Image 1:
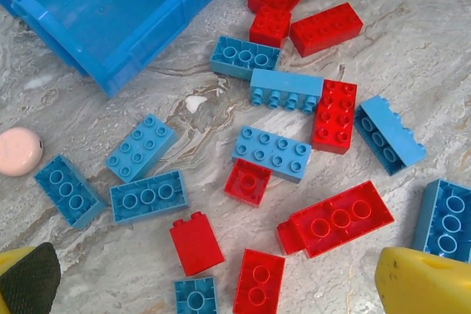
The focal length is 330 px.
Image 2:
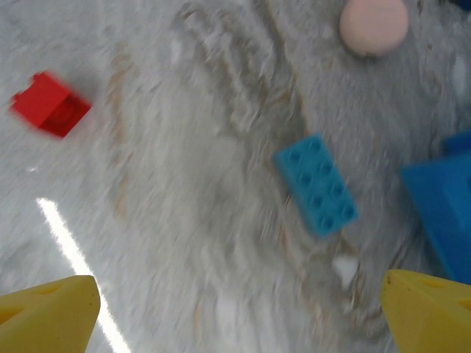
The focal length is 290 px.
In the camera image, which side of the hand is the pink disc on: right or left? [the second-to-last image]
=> Left
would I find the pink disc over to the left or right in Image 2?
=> Right
